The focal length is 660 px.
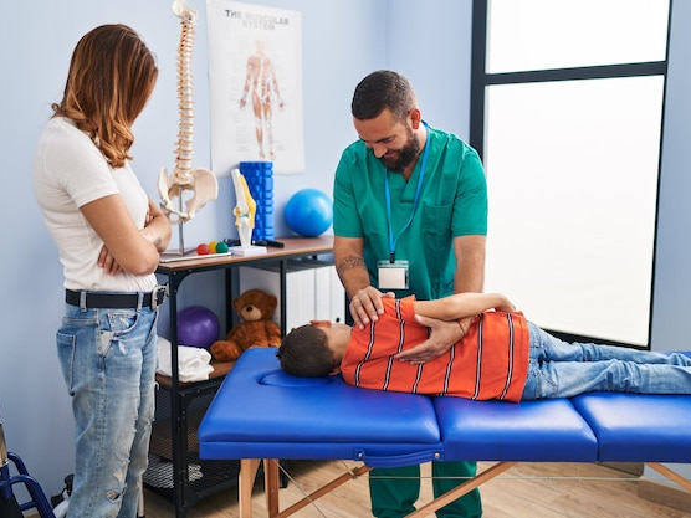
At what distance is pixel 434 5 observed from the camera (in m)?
3.16

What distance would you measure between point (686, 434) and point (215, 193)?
5.25 feet

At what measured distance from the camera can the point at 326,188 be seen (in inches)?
126

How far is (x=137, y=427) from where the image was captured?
5.64ft

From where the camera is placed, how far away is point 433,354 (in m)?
1.59

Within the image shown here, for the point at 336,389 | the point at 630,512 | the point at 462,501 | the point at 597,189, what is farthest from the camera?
the point at 597,189

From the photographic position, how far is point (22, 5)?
82.4 inches

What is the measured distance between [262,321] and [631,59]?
1806mm

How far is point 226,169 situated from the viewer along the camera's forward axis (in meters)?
2.71

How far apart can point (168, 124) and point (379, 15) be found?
138cm

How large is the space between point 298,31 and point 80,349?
74.5 inches

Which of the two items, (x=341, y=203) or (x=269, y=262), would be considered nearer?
(x=341, y=203)

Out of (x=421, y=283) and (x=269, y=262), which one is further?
(x=269, y=262)

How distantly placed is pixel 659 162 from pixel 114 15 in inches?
80.9

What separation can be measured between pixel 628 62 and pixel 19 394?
256cm

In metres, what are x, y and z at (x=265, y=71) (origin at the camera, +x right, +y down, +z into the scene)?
(-0.34, -0.80, 2.82)

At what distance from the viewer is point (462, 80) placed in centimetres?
310

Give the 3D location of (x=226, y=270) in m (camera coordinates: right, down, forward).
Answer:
(-0.49, 0.05, 2.72)

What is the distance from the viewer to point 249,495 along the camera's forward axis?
4.84 feet

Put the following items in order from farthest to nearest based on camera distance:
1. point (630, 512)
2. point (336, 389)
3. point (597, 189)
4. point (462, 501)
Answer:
point (597, 189) > point (630, 512) > point (462, 501) > point (336, 389)

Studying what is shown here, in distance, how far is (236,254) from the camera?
2.39 metres

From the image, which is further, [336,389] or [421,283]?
[421,283]

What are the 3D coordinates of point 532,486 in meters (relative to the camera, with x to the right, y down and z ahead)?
(0.72, 0.88, 2.56)
